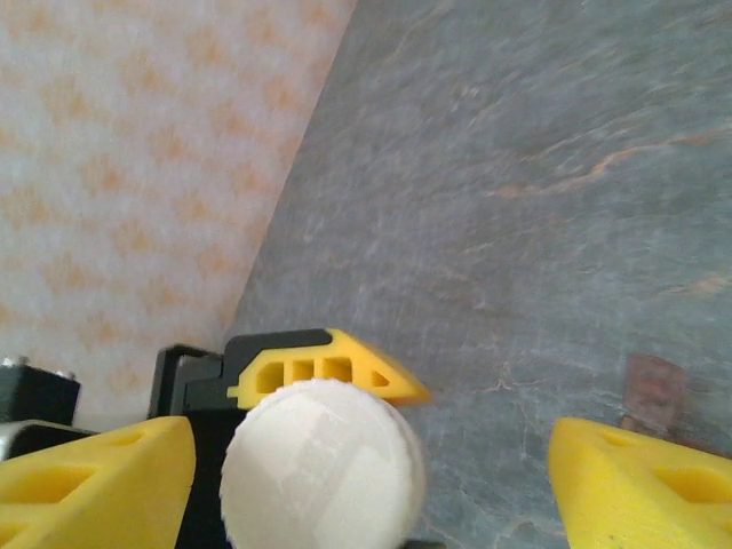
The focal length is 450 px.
[INFO] left/right shift for the white ribbed cap: Left 0.010 m.
[INFO] depth to the white ribbed cap: 0.091 m.
[INFO] the white ribbed cap vertical offset from gripper line, gripper frame: Down 0.004 m.
